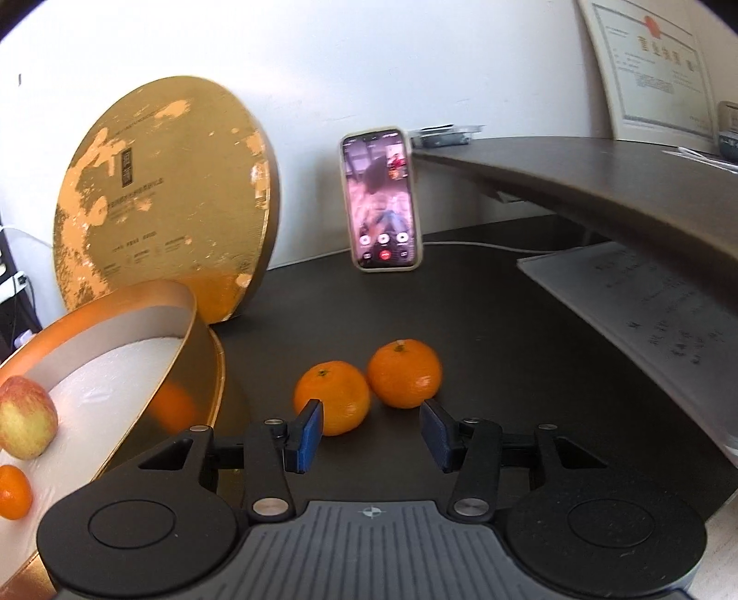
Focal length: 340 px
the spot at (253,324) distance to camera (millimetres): 340
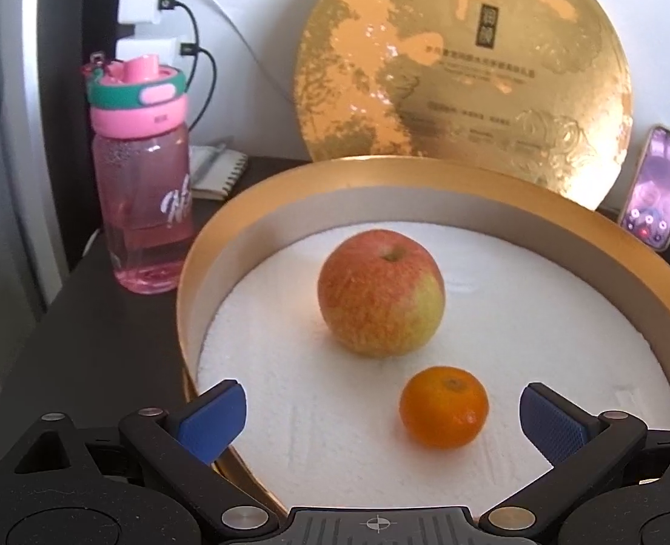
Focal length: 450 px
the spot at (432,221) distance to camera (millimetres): 427
